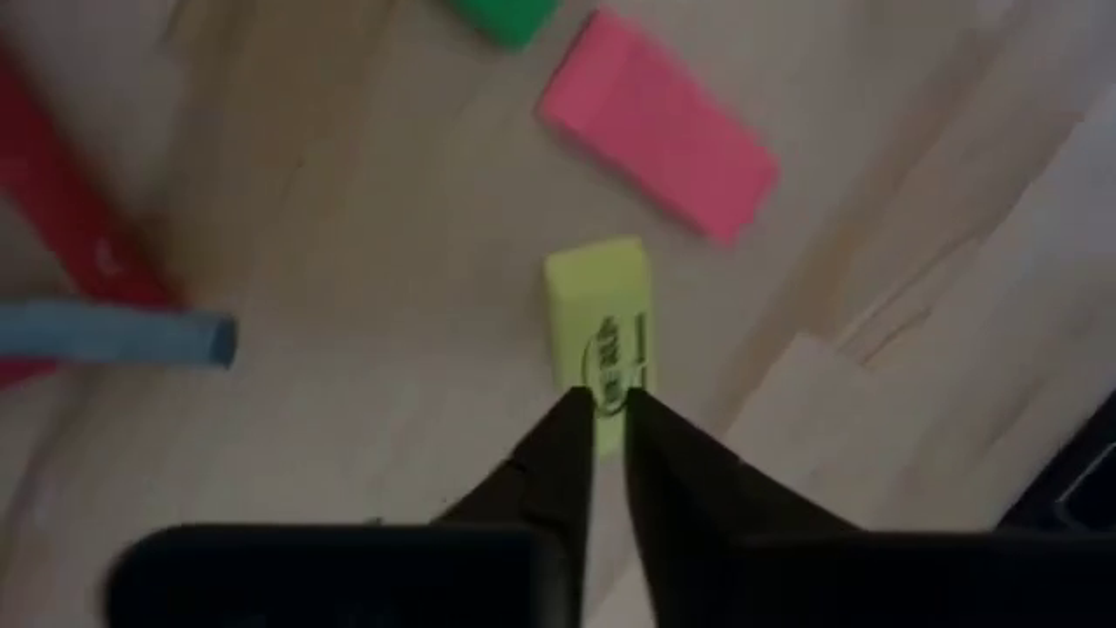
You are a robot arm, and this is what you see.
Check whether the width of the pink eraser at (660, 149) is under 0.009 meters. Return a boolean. False
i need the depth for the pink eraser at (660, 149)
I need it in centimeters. The pink eraser at (660, 149) lies at roughly 10.7 centimeters from the camera.
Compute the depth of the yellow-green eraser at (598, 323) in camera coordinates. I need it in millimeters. From the lens, the yellow-green eraser at (598, 323) is about 121 millimeters away.
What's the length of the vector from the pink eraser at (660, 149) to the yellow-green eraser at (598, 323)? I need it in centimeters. Going straight from the pink eraser at (660, 149) to the yellow-green eraser at (598, 323) covers 3.7 centimeters.
